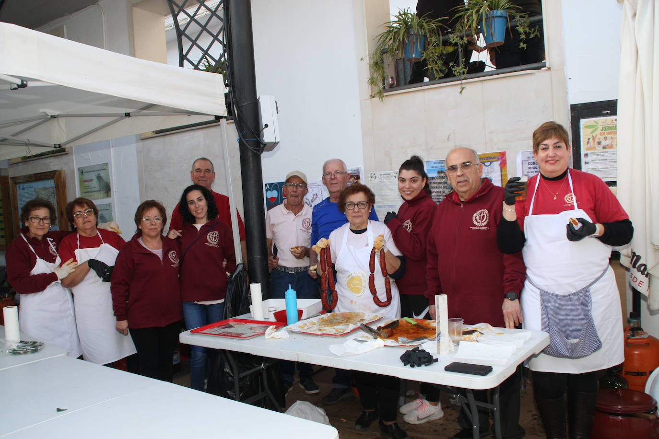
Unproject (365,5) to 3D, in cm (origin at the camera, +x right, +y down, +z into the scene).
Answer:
(39, -237, 531)

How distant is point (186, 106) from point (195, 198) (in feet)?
2.85

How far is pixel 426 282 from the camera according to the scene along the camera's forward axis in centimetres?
370

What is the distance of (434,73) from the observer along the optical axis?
5.00 m

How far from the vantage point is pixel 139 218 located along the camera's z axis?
12.9ft

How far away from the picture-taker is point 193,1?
295 inches

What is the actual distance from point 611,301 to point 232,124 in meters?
4.76

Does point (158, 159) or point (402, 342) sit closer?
point (402, 342)

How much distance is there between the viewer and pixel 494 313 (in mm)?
3033

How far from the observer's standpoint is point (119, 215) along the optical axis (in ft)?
24.9

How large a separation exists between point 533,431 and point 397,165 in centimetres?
279

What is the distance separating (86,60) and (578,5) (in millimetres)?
3983

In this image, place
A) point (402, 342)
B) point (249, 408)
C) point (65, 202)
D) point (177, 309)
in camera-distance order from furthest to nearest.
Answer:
point (65, 202), point (177, 309), point (402, 342), point (249, 408)

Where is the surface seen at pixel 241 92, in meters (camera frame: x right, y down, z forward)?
(-0.79, -1.15, 4.36)

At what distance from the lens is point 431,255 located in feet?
11.1

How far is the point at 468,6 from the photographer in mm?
4793

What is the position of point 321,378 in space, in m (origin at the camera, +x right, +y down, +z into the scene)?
(-0.08, 1.61, 4.88)

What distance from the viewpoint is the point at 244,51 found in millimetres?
4363

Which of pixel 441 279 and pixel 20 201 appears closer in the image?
pixel 441 279

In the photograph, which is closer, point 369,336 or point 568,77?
point 369,336

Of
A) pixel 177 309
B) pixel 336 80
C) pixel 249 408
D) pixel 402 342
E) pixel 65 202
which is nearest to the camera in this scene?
pixel 249 408

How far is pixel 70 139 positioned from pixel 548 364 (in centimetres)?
457

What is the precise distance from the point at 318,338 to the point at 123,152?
19.1 feet
